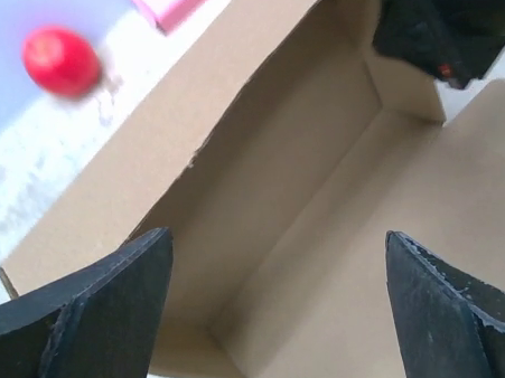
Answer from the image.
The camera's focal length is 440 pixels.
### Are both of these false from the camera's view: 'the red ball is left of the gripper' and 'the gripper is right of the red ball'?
no

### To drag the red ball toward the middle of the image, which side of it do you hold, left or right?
right

